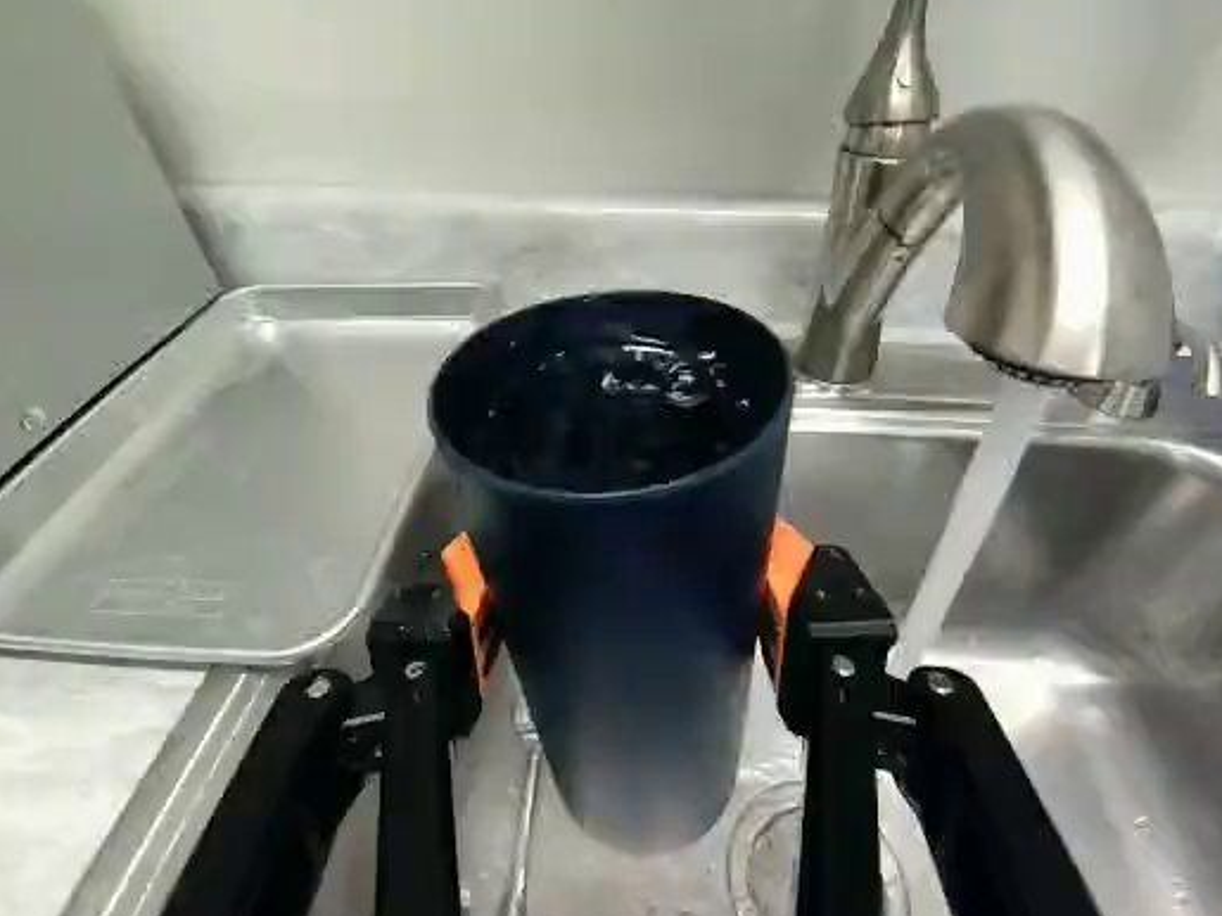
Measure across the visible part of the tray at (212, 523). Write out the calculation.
Physical span: about 33.3 cm
Endpoints: (68, 654), (474, 286)
Span in pixels = sqrt((474 - 68)^2 + (654 - 286)^2) = 548 px
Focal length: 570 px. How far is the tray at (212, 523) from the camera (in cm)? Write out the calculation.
Depth = focal length * physical span / span in pixels = 570 * 33.3 / 548 = 34.6 cm
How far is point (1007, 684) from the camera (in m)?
0.434
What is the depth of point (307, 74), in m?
0.402
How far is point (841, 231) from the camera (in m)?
0.339
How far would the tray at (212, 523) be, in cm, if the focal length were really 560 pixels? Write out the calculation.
Depth = focal length * physical span / span in pixels = 560 * 33.3 / 548 = 34.0 cm
